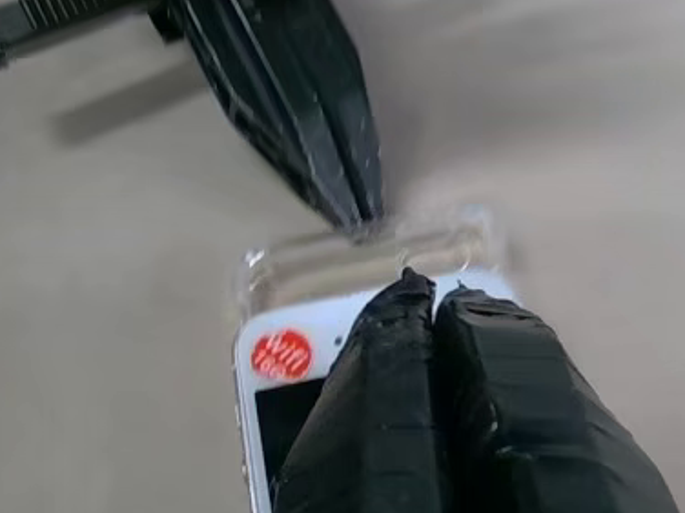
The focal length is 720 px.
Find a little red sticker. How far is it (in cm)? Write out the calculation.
Pixel: (283, 353)
Edges: (252, 354), (312, 354)
Size in the image = 312 − 252 = 60 px
Physical size ≈ 1.2 cm
Depth = focal length × physical size ÷ size in the image = 720 × 1.2 ÷ 60 = 14.4 cm
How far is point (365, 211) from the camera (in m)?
0.158
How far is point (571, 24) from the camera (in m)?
0.188
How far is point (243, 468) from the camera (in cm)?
13.6
